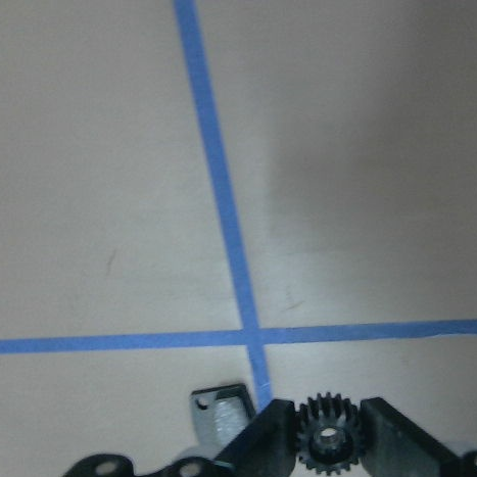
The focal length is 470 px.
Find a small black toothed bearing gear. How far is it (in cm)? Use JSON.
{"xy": [339, 418], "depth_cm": 14.2}
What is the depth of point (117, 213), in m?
0.248
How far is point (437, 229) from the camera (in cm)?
23.4
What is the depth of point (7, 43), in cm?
22.4
